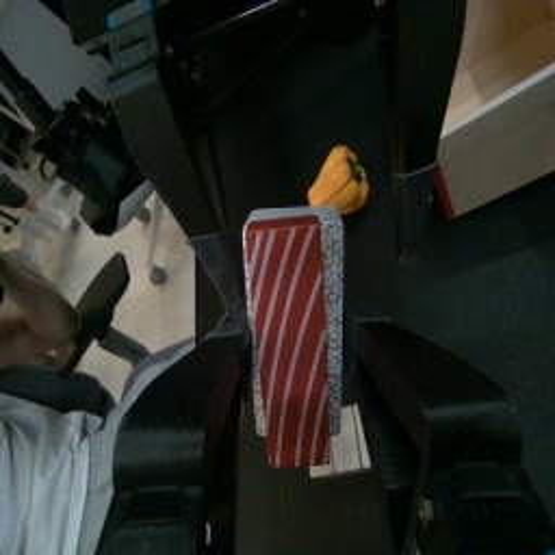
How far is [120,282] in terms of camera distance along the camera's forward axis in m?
0.842

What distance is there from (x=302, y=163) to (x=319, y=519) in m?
0.350

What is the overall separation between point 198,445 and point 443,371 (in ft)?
0.195

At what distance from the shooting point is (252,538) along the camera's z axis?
359mm

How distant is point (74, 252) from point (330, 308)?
345.0 cm

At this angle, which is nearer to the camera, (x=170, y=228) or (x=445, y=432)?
(x=445, y=432)

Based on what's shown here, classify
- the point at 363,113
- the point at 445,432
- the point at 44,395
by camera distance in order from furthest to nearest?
the point at 44,395, the point at 363,113, the point at 445,432

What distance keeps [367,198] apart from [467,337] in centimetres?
16.2

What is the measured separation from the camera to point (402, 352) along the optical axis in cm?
9.4

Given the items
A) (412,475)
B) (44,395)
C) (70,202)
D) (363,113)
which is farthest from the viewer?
(70,202)

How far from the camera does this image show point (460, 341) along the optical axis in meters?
0.311

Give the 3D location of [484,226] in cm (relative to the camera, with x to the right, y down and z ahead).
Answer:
(20.4, -3.8, 33.2)

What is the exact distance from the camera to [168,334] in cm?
192.5

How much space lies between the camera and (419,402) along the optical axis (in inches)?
2.92

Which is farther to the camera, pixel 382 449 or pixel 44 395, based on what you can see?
pixel 44 395

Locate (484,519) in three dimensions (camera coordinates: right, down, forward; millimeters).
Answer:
(40, 34, 64)

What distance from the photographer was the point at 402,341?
100mm

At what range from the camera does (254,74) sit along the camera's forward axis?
0.630m

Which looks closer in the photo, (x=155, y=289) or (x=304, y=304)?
(x=304, y=304)

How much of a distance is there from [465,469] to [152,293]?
7.316ft

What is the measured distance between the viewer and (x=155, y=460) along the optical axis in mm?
71

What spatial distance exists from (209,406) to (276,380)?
5.2 cm

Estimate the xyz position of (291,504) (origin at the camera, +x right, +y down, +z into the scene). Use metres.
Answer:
(0.015, 0.174, 0.349)
